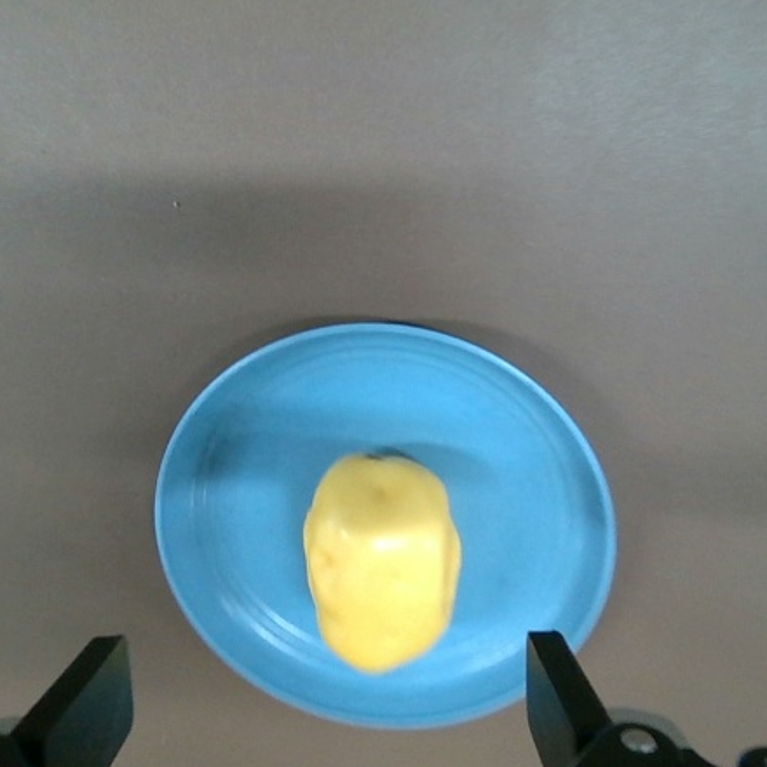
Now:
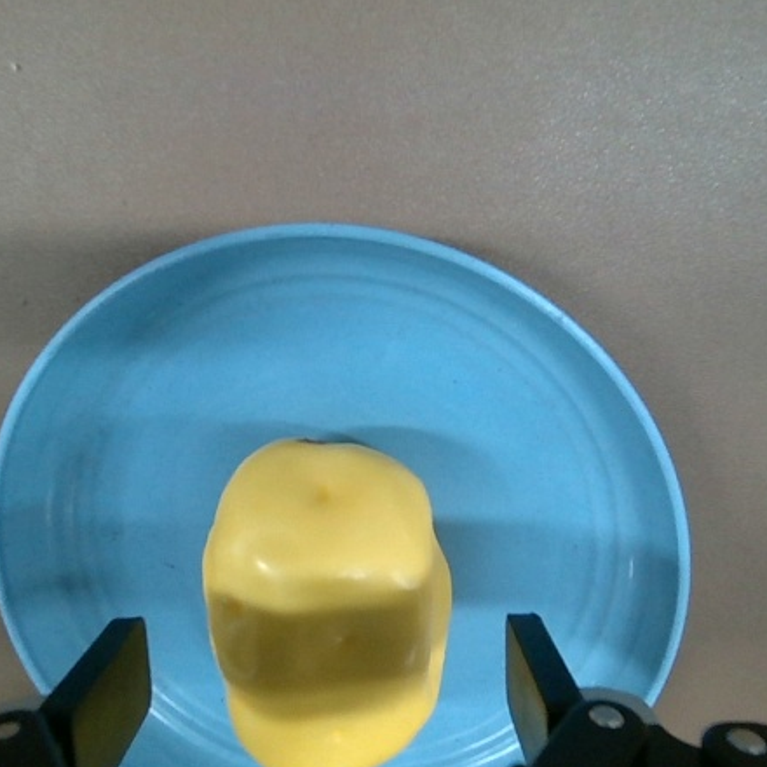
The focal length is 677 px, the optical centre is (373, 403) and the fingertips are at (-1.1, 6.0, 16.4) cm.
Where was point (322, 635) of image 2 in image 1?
[381, 578]
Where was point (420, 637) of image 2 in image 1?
[441, 579]
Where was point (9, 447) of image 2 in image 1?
[172, 455]
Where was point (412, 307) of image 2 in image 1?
[437, 367]
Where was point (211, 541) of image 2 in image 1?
[311, 518]
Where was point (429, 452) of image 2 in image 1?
[447, 459]
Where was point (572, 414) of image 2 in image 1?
[542, 437]
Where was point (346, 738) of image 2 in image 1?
[393, 642]
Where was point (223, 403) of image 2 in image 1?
[315, 426]
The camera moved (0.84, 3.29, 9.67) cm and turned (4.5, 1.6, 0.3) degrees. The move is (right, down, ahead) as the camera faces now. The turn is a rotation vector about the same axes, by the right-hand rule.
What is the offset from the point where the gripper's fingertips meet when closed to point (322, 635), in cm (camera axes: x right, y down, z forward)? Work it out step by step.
In image 1: (381, 578)
Lens distortion: small
Without the rotation = (381, 578) rotated by (-4.5, -1.6, -0.3) degrees = (363, 636)
Disparity in x = 363 - 322 = 41 px
Pixels from centre = 363 - 373 = -10 px
Depth = (focal length * move right - pixels from centre * move ahead) / disparity = (677 * 0.84 - (-10) * 9.67) / 41 = (568.68 - (-96.7)) / 41 = 665.38 / 41 = 16.2 cm
Right of the camera = (x - centre x) * depth / focal length = (322 - 373) * 16.2 / 677 = -1.2 cm
Down from the camera = (y - centre y) * depth / focal length = (635 - 403) * 16.2 / 677 = 5.6 cm
From the fingertips = (right, down, depth) - fingertips = (-1.2, 5.6, 16.2) - (-1.1, 6.0, 16.4) = (-0.1, -0.4, -0.2) cm
If I closed now, would that point be between the fingertips? yes
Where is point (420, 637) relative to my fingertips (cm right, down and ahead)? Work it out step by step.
In image 1: (441, 579)
Lens distortion: small
Without the rotation = (441, 579) rotated by (-4.5, -1.6, -0.3) degrees = (424, 636)
Disparity in x = 424 - 420 = 4 px, too small to triangulate
Estimated depth ≈ 16.4 cm
Right of the camera = (x - centre x) * depth / focal length = (420 - 373) * 16.4 / 677 = 1.1 cm
Down from the camera = (y - centre y) * depth / focal length = (637 - 403) * 16.4 / 677 = 5.7 cm
From the fingertips = (right, down, depth) - fingertips = (1.1, 5.7, 16.4) - (-1.1, 6.0, 16.4) = (2.2, -0.3, 0.0) cm
If I closed now, would that point be between the fingertips? maybe
